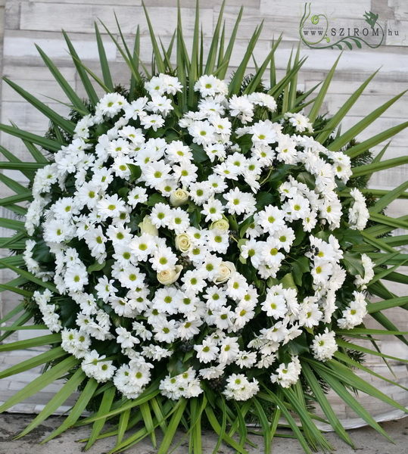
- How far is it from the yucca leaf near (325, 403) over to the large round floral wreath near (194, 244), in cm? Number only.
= 42
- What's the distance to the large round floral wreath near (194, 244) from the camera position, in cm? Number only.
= 148
